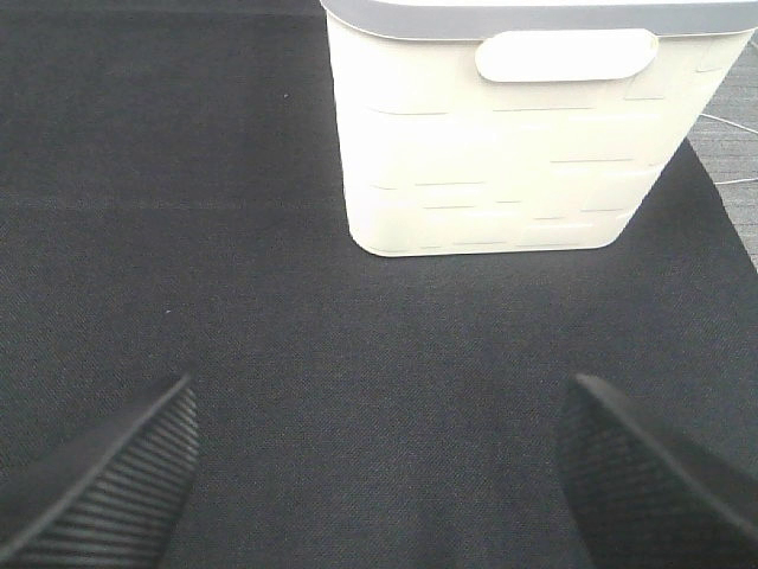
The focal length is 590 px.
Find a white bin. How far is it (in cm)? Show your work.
Pixel: (521, 130)
Edge pixels: (338, 128), (689, 128)
Size in pixels = 689 - 338 = 351 px
Real size ≈ 20.2 cm
Depth = focal length * real size / size in pixels = 590 * 20.2 / 351 = 34.0 cm
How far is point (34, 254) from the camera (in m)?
0.423
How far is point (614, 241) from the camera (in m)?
0.449
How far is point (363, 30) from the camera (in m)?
0.278
